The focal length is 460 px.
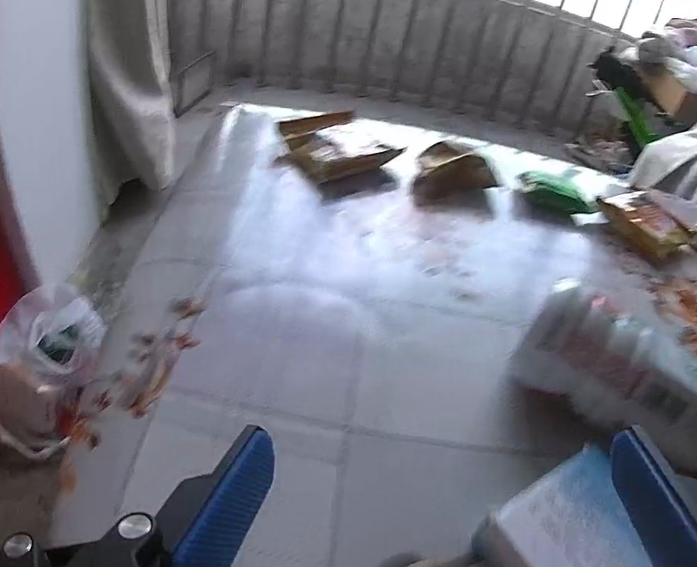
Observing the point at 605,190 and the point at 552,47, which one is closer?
the point at 605,190

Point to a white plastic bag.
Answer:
(38,363)

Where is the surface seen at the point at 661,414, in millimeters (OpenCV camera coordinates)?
(164, 69, 198)

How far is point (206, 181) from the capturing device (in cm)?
40.4

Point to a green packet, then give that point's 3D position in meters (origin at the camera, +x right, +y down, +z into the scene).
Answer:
(550, 190), at (0.197, -0.096, 0.422)

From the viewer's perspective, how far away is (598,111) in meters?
1.85

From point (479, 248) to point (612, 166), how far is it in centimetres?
159.8

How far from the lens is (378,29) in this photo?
5.911 feet

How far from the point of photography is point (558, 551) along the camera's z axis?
6.17 inches

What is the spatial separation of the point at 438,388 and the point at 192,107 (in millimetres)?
1833

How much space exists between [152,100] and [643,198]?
114.6 cm

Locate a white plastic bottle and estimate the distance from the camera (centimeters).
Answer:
(648,385), 20.2 centimeters

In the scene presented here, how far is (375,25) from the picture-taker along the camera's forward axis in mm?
1792

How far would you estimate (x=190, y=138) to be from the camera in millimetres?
1531

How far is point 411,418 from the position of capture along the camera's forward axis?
24.3 cm

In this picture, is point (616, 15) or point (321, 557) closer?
point (321, 557)

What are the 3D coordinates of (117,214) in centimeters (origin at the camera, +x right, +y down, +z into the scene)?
(-65.9, -19.8, 118.2)

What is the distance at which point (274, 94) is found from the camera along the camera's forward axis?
192.7 cm

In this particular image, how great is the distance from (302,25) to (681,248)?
1864mm

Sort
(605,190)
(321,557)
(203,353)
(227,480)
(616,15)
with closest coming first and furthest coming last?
(227,480) < (321,557) < (203,353) < (605,190) < (616,15)
